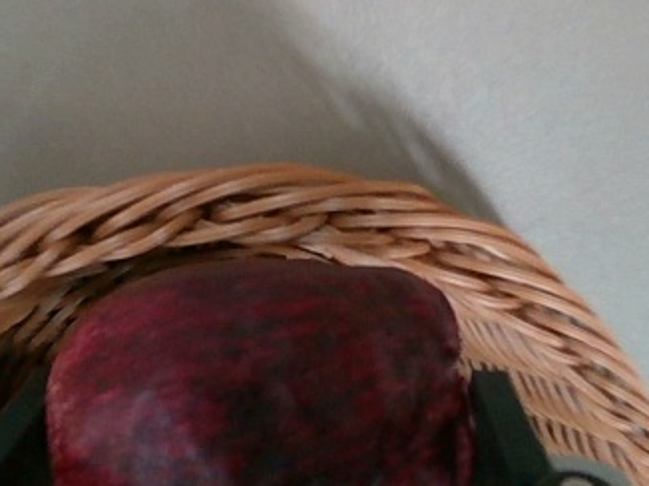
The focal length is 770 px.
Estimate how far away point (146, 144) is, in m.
0.228
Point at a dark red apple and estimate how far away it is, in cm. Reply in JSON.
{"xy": [263, 431], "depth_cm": 11.9}
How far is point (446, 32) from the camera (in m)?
0.230
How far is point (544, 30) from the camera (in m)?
0.234
